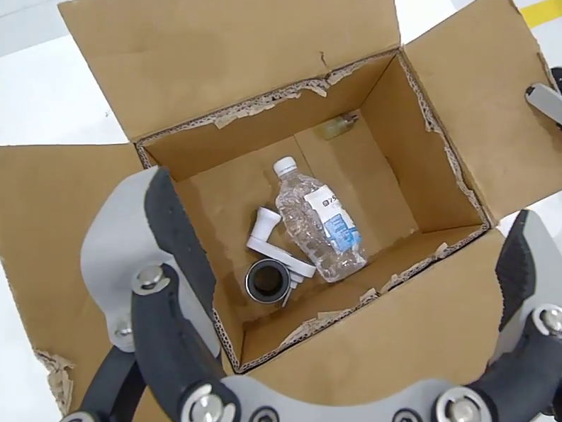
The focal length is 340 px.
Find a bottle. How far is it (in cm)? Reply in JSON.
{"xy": [321, 228], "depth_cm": 44.5}
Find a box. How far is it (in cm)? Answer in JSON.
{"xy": [220, 67], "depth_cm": 31.6}
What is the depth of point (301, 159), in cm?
50.2
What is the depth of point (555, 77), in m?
0.36
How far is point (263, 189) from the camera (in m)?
0.48
